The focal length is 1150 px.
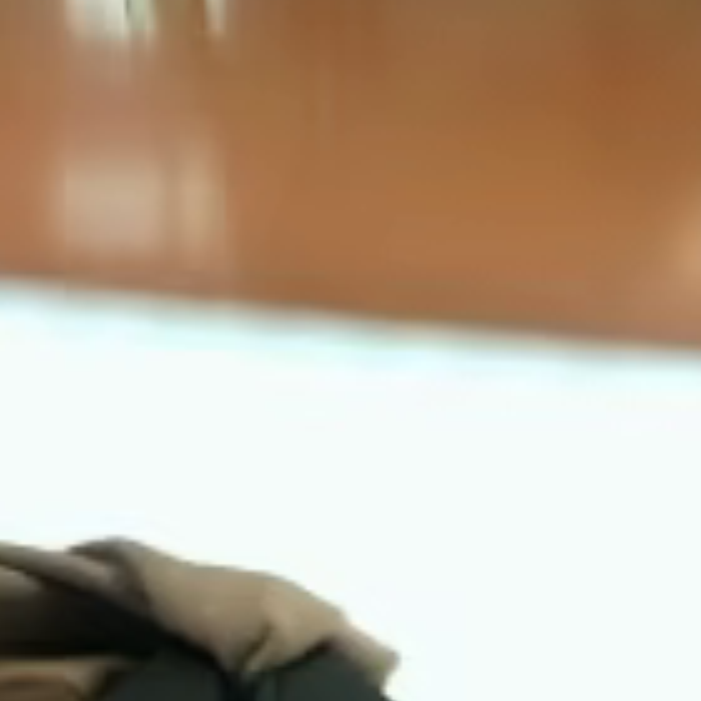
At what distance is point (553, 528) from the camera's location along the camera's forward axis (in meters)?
0.77

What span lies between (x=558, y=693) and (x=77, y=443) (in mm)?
371

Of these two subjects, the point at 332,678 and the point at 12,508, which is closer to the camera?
the point at 332,678

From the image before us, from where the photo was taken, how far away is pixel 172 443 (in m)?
0.82

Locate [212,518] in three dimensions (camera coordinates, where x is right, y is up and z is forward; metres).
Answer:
(-0.094, -0.115, 0.775)

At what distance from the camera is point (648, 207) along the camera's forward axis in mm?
798

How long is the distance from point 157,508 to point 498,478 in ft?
0.77

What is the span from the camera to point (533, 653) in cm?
71.0

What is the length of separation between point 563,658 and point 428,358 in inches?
10.06

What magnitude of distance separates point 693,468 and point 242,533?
1.014ft

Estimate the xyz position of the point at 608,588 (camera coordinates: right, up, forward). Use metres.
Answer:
(0.163, -0.151, 0.742)

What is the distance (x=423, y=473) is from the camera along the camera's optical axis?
0.80 m

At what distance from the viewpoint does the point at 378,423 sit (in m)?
0.83

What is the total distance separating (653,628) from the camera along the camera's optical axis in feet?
2.37

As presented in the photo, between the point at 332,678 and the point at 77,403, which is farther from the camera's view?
the point at 77,403

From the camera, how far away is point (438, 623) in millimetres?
723

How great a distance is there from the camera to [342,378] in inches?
33.87

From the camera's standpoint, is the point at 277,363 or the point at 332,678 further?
the point at 277,363

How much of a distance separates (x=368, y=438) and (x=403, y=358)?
79 mm

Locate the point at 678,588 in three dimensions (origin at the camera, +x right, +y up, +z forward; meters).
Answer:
(0.206, -0.151, 0.743)

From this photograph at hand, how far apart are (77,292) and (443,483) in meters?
0.33
